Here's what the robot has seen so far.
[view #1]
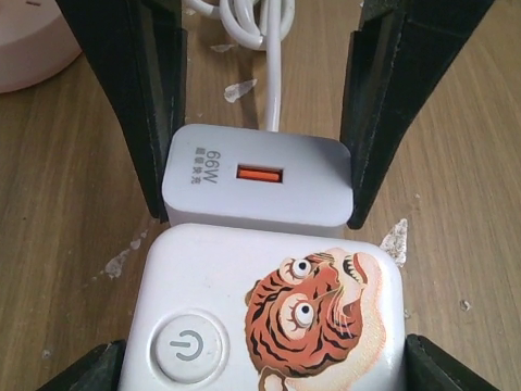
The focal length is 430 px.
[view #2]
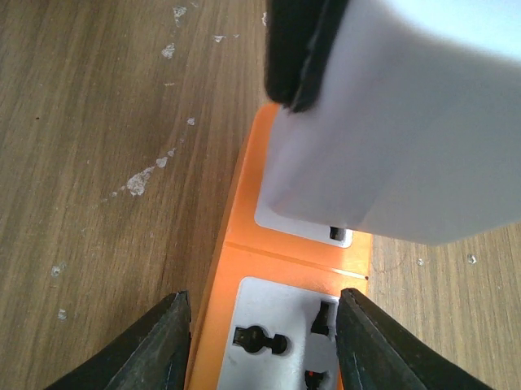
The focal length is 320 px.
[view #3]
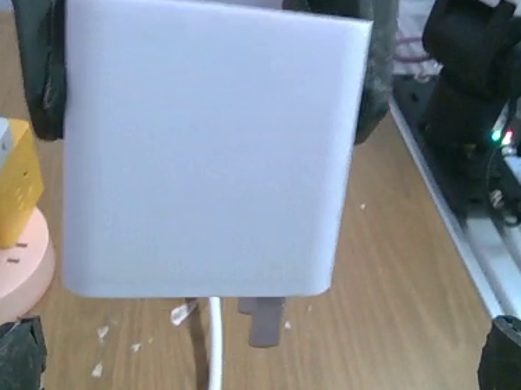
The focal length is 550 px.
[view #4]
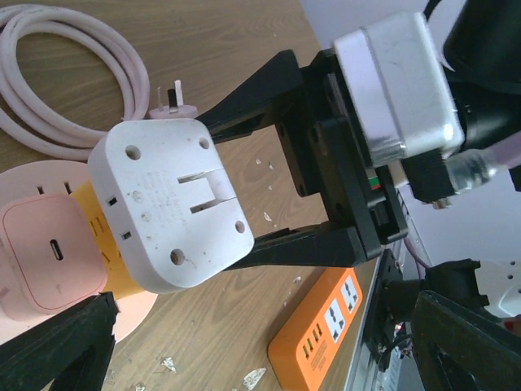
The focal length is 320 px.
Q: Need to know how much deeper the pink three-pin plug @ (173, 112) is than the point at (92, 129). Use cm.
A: About 3.6 cm.
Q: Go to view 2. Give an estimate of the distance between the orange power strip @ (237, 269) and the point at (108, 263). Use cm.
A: About 5.3 cm.
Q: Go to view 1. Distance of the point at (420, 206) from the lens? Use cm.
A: About 21.1 cm.
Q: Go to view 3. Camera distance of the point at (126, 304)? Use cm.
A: About 35.9 cm.
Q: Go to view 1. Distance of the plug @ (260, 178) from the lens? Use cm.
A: About 11.5 cm.
